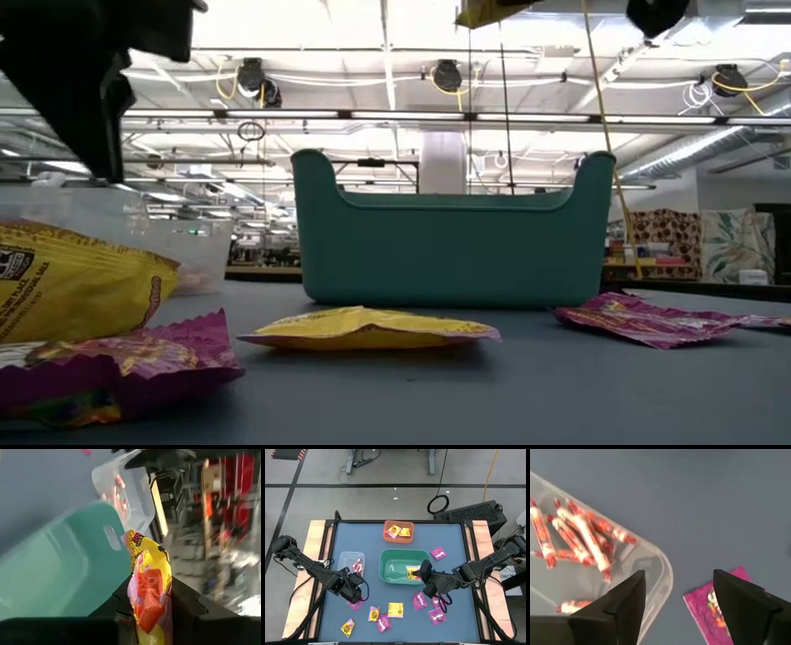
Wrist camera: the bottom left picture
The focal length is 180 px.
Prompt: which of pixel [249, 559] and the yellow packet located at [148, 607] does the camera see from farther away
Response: Pixel [249, 559]

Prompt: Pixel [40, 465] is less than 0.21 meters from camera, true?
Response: No

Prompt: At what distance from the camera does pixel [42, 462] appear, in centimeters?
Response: 30.8 centimeters

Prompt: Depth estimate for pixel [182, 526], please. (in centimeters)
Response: 415.6 centimeters

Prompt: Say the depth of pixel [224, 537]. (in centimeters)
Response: 384.3 centimeters

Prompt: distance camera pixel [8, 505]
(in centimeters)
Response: 26.5 centimeters

